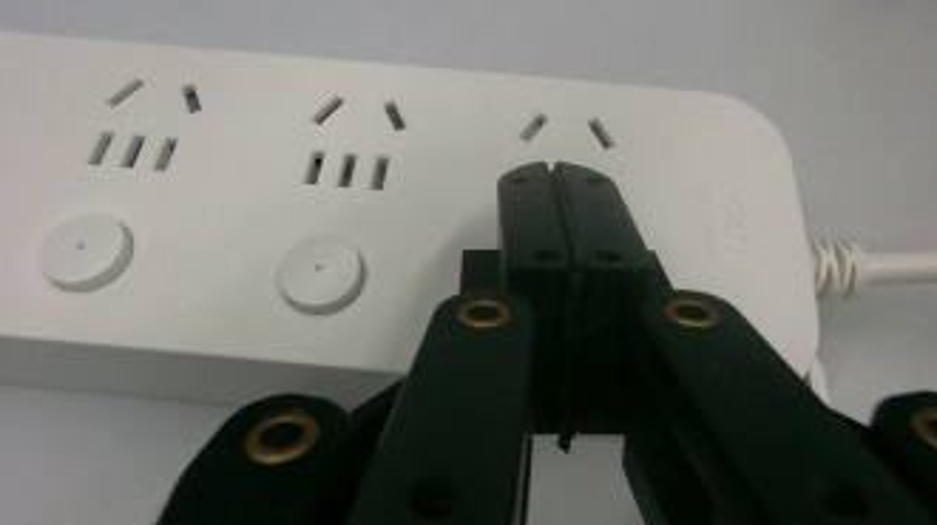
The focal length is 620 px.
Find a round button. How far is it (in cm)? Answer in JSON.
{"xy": [89, 242], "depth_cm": 10.9}
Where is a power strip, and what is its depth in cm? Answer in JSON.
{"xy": [197, 214], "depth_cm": 11.4}
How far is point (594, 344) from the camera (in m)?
0.08
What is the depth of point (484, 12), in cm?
18.4
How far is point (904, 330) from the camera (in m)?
0.14
